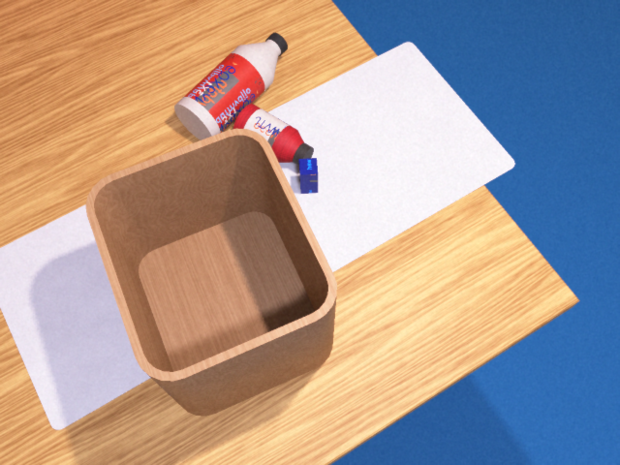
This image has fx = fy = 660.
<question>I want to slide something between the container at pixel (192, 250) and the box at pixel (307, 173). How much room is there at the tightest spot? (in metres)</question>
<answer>about 0.046m</answer>
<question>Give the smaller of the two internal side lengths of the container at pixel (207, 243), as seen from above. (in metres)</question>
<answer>about 0.178m</answer>
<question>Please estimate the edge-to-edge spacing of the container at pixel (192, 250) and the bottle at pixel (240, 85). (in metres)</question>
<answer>about 0.099m</answer>
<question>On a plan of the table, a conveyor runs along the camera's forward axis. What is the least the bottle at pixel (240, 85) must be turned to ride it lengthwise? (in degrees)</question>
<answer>about 40 degrees</answer>
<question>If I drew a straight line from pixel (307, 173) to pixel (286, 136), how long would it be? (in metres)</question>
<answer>about 0.063m</answer>
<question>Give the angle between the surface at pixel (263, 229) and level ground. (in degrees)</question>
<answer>about 0 degrees</answer>
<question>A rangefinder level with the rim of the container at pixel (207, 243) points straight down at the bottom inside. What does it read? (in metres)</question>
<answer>about 0.178m</answer>
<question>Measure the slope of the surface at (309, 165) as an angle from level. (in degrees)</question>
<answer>about 0 degrees</answer>
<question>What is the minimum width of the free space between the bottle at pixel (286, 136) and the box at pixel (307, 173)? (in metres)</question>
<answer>about 0.005m</answer>
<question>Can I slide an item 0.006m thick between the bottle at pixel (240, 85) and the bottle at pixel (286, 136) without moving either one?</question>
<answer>yes</answer>
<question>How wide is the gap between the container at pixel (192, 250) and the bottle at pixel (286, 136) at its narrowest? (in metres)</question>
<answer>about 0.063m</answer>
